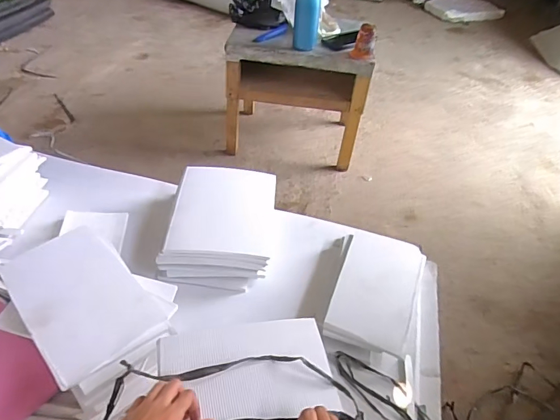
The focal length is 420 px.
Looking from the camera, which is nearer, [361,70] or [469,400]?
[469,400]

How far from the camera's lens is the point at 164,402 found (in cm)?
46.3

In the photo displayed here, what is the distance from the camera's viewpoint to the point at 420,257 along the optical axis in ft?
3.125

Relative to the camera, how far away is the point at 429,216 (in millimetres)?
1257

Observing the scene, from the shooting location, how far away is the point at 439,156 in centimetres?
148.3

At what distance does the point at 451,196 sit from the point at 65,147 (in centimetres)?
127.1

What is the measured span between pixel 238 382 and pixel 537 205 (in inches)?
47.98

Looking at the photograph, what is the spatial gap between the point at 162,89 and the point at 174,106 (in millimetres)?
153

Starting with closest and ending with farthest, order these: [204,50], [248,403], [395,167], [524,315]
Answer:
[248,403] → [524,315] → [395,167] → [204,50]

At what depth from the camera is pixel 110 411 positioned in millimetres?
574

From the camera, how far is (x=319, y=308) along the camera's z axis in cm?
84.8

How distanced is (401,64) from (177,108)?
1.220m

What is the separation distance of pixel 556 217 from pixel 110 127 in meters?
1.525

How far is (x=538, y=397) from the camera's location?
86.2 centimetres

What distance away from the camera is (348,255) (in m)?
0.923

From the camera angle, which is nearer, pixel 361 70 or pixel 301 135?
pixel 361 70

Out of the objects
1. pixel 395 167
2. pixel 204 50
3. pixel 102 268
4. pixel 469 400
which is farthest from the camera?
pixel 204 50

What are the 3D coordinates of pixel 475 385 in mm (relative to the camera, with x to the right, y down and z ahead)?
(416, 374, 886)

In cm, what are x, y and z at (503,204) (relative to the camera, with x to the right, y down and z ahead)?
(70.7, -1.7, 131.4)

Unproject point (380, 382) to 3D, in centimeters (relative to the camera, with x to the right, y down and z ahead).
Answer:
(18.9, 32.4, 78.1)

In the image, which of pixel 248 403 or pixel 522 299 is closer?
pixel 248 403

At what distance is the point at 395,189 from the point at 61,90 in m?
1.318

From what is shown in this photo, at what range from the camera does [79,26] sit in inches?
82.47
